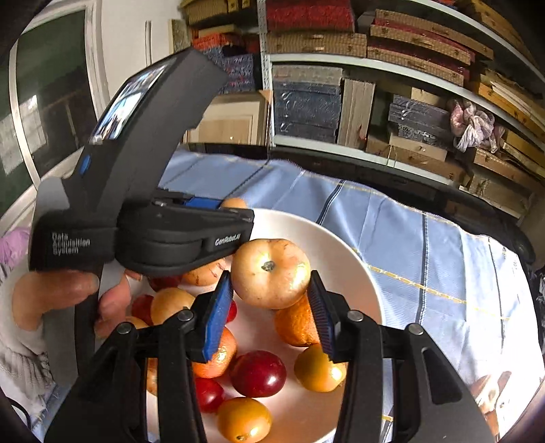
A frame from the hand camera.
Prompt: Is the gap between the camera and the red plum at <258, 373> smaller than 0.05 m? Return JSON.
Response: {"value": false}

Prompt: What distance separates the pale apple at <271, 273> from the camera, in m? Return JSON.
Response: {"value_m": 0.099}

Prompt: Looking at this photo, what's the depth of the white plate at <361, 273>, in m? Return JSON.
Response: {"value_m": 0.176}

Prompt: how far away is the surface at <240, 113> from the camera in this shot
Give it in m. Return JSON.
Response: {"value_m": 1.106}

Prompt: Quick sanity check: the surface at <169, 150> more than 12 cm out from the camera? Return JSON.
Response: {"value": false}

